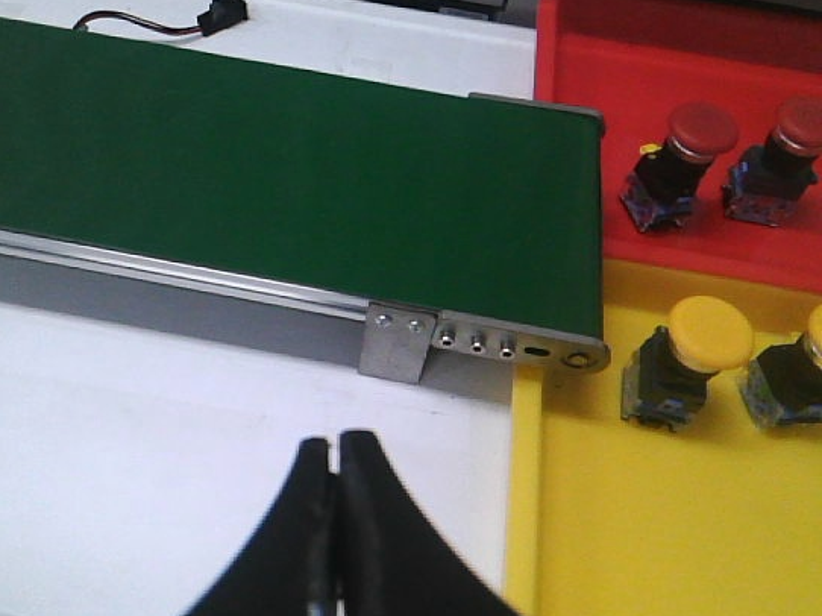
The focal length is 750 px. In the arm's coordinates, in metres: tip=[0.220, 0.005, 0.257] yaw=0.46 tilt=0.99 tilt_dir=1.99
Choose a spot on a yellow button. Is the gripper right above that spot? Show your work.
Yellow button: pixel (712, 336)
Spot straight below the gripper: below the picture
Gap right in the picture ≈ 0.173 m
Gap up in the picture ≈ 0.136 m
Picture right, in the arm's axes = (cos(yaw), sin(yaw)) = (cos(0.46), sin(0.46)) = (0.896, 0.444)
Picture up, in the arm's axes = (-sin(yaw), cos(yaw)) = (-0.444, 0.896)
Move = gap right * picture right + gap up * picture up = 0.173 * (0.896, 0.444) + 0.136 * (-0.444, 0.896) = (0.095, 0.199) m
Target = tip + move = (0.220, 0.005) + (0.095, 0.199) = (0.315, 0.204) m
Length of the move = sqrt(0.095^2 + 0.199^2) = 0.221 m
Lined up (within 0.02 m)? 0.221 >= 0.02, so no
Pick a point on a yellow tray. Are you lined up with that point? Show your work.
Yellow tray: pixel (665, 550)
Spot straight below the gripper: below the picture
Gap right in the picture ≈ 0.163 m
Gap up in the picture ≈ 0.066 m
Picture right, in the arm's axes = (cos(yaw), sin(yaw)) = (cos(0.46), sin(0.46)) = (0.896, 0.444)
Picture up, in the arm's axes = (-sin(yaw), cos(yaw)) = (-0.444, 0.896)
Move = gap right * picture right + gap up * picture up = 0.163 * (0.896, 0.444) + 0.066 * (-0.444, 0.896) = (0.117, 0.132) m
Target = tip + move = (0.220, 0.005) + (0.117, 0.132) = (0.337, 0.137) m
Length of the move = sqrt(0.117^2 + 0.132^2) = 0.176 m
Lined up (within 0.02 m)? 0.176 >= 0.02, so no
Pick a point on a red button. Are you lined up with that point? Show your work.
Red button: pixel (702, 128)
Spot straight below the gripper: below the picture
Gap right in the picture ≈ 0.208 m
Gap up in the picture ≈ 0.267 m
Picture right, in the arm's axes = (cos(yaw), sin(yaw)) = (cos(0.46), sin(0.46)) = (0.896, 0.444)
Picture up, in the arm's axes = (-sin(yaw), cos(yaw)) = (-0.444, 0.896)
Move = gap right * picture right + gap up * picture up = 0.208 * (0.896, 0.444) + 0.267 * (-0.444, 0.896) = (0.068, 0.332) m
Target = tip + move = (0.220, 0.005) + (0.068, 0.332) = (0.288, 0.337) m
Length of the move = sqrt(0.068^2 + 0.332^2) = 0.339 m
Lined up (within 0.02 m)? 0.339 >= 0.02, so no
